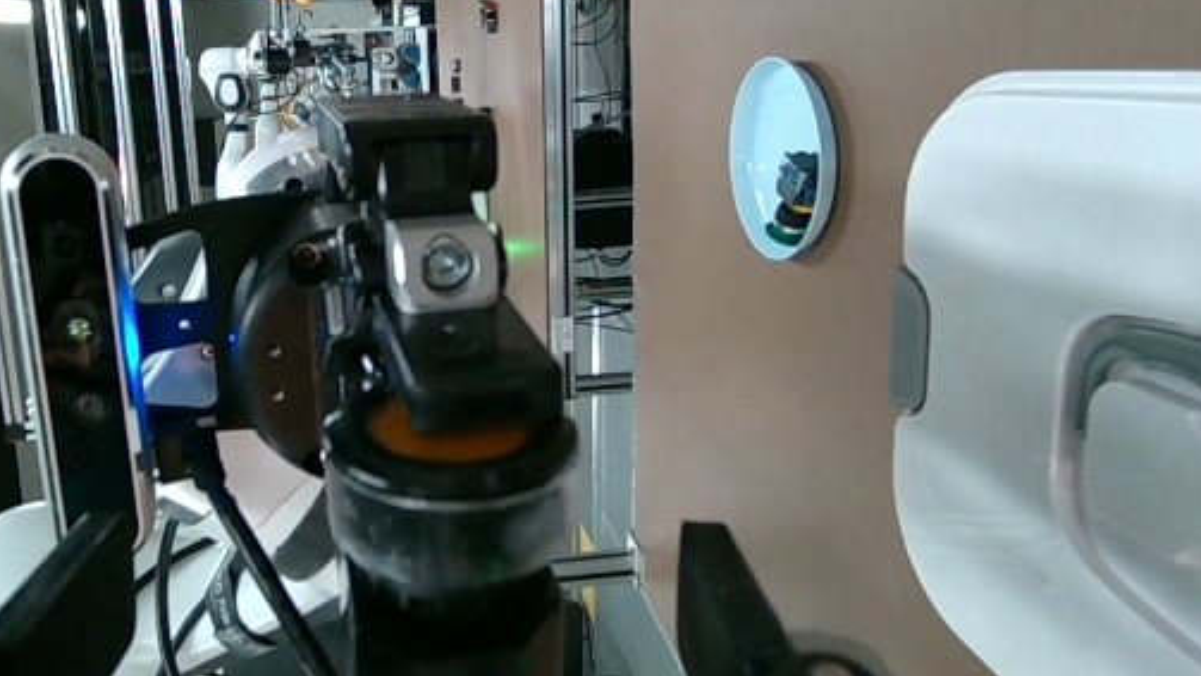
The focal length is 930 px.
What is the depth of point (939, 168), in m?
0.38
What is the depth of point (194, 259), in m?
0.26
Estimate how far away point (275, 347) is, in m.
0.25
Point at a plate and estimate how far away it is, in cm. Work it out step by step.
Location: (784, 158)
Endpoints: (783, 60), (783, 259)
Span in the image = 259 - 60 = 199 px
Real span: about 17.6 cm
Depth = focal length * real span / span in the image = 930 * 17.6 / 199 = 82.3 cm
